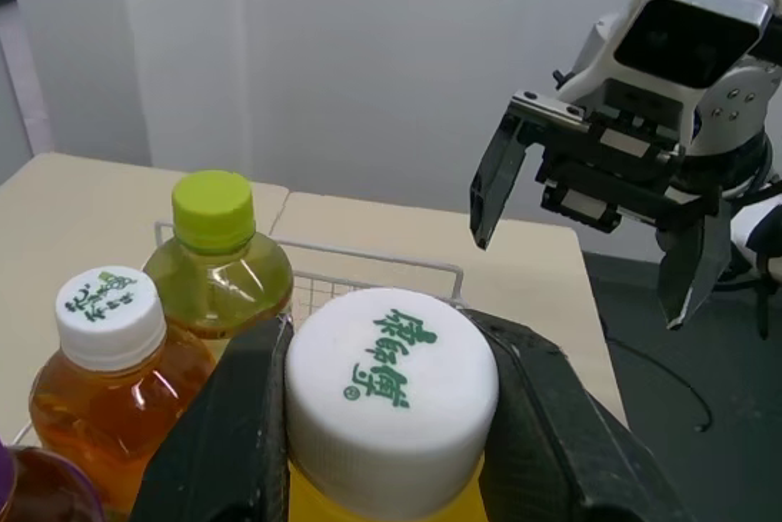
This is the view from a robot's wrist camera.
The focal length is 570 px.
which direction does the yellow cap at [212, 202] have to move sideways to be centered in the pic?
right

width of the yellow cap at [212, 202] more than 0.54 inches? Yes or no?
Yes

